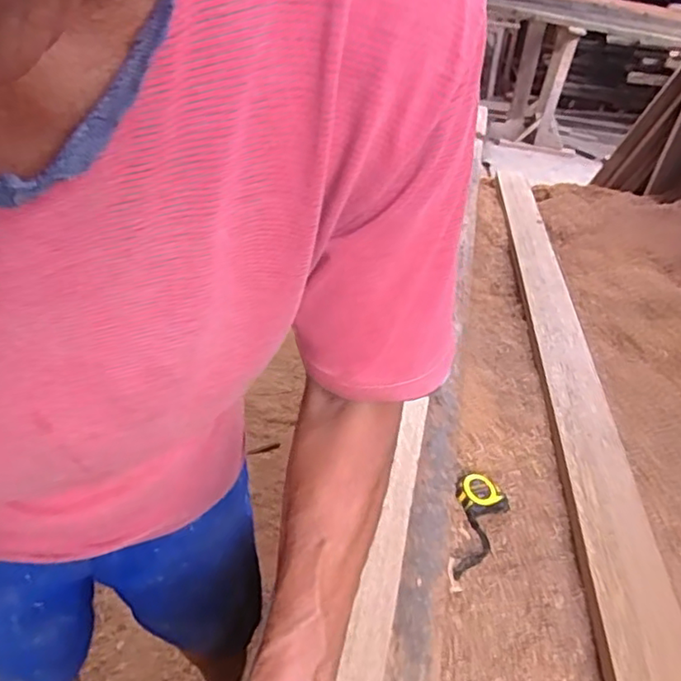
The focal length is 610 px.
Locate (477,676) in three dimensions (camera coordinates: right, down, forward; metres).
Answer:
(0.168, 0.412, 0.746)

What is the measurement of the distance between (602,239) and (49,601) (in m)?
1.541

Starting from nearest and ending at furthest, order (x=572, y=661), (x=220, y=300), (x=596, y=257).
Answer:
(x=220, y=300)
(x=572, y=661)
(x=596, y=257)

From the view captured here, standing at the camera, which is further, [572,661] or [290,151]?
[572,661]

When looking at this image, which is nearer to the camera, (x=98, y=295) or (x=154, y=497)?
(x=98, y=295)

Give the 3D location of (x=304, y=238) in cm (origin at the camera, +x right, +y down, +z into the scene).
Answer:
(-1.7, -4.7, 27.9)

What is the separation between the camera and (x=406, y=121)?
0.816 ft

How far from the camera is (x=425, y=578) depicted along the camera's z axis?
678 millimetres

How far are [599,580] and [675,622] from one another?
0.310 ft

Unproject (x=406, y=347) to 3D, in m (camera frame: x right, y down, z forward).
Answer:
(0.042, 0.005, 0.385)

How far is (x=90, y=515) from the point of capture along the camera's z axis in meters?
0.517

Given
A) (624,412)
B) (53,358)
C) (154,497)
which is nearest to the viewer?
(53,358)

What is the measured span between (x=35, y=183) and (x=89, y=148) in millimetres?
20

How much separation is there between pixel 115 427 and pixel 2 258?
140mm

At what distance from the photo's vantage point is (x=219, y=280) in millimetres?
283

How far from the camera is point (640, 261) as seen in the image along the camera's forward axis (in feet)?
5.158

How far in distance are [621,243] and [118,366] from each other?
1.603 m

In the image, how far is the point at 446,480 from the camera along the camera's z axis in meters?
0.804

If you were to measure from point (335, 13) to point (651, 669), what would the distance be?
792mm

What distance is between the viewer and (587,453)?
3.367 ft

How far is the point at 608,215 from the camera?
177.4cm

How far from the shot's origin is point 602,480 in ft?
3.174
